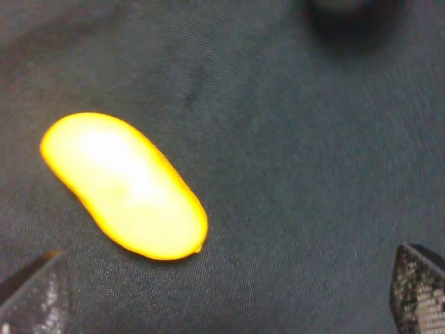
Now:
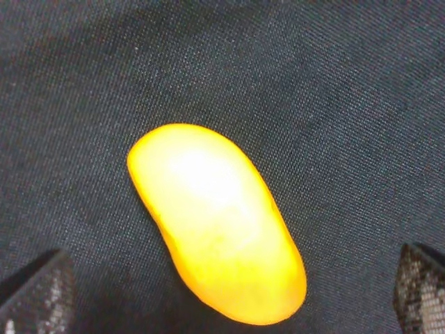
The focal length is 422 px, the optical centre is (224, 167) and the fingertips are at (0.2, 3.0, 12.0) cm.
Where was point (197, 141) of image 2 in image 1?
[91, 123]
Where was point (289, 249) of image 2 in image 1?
[183, 191]
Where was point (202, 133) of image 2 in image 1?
[95, 116]
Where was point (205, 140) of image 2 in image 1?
[97, 121]
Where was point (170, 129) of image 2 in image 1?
[69, 118]
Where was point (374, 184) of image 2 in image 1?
[253, 137]
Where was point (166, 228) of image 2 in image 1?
[84, 197]
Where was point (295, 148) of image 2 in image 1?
[182, 119]
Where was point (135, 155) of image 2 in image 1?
[46, 144]
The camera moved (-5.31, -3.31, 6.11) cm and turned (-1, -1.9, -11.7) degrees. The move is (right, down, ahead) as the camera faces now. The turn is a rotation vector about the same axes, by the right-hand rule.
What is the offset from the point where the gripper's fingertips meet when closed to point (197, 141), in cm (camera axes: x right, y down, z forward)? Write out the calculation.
Match in image 1: (91, 123)
Lens distortion: small
Without the rotation = (91, 123) rotated by (1, 1.9, 11.7) degrees = (118, 92)
Parallax in x = 118 - 197 = -79 px
Pixels from centre = 118 - 224 = -106 px
Depth = (focal length × move right - pixels from centre × move ahead) / parallax = (422 × (-5.31) - (-106) × 6.11) / (-79) = (-2240.82 - (-647.66)) / (-79) = -1593.16 / (-79) = 20.2 cm
Right of the camera = (x - centre x) × depth / focal length = (197 - 224) × 20.2 / 422 = -1.3 cm
Down from the camera = (y - centre y) × depth / focal length = (141 - 167) × 20.2 / 422 = -1.2 cm
Offset = (right, down, depth) - fingertips = (-1.3, -1.2, 20.2) - (0.2, 3.0, 12.0) = (-1.5, -4.2, 8.2) cm
Is that point where the fingertips would close? no
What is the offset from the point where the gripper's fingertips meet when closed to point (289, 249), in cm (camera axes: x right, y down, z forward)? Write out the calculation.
Match in image 1: (183, 191)
Lens distortion: small
Without the rotation = (183, 191) rotated by (1, 1.9, 11.7) degrees = (194, 176)
Parallax in x = 194 - 289 = -95 px
Pixels from centre = 194 - 224 = -30 px
Depth = (focal length × move right - pixels from centre × move ahead) / parallax = (422 × (-5.31) - (-30) × 6.11) / (-95) = (-2240.82 - (-183.3)) / (-95) = -2057.52 / (-95) = 21.7 cm
Right of the camera = (x - centre x) × depth / focal length = (289 - 224) × 21.7 / 422 = 3.3 cm
Down from the camera = (y - centre y) × depth / focal length = (249 - 167) × 21.7 / 422 = 4.2 cm
Offset = (right, down, depth) - fingertips = (3.3, 4.2, 21.7) - (0.2, 3.0, 12.0) = (3.1, 1.2, 9.7) cm
Is that point where the fingertips would close? no
